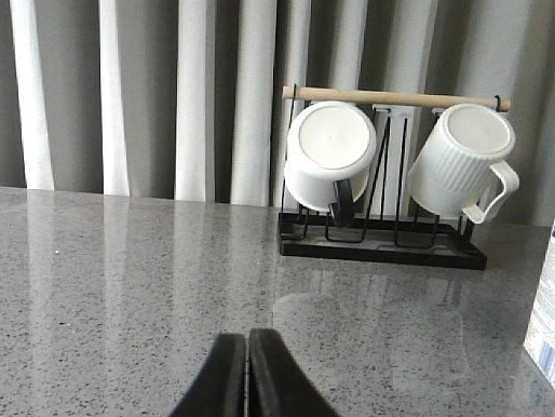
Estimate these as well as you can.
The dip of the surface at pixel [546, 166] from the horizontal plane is 88°.
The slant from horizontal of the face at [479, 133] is 40°.
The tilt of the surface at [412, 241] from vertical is 89°.
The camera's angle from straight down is 75°.
